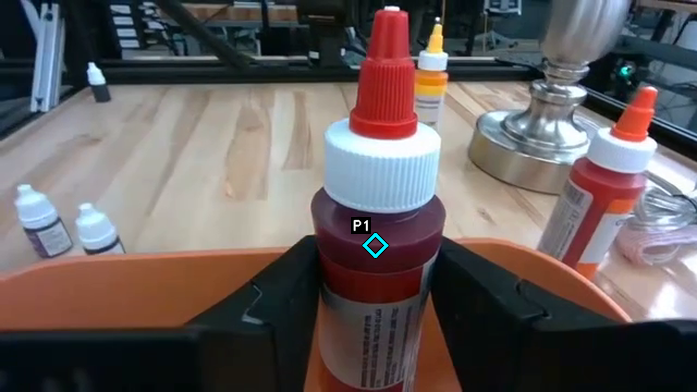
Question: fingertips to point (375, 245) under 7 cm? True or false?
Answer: true

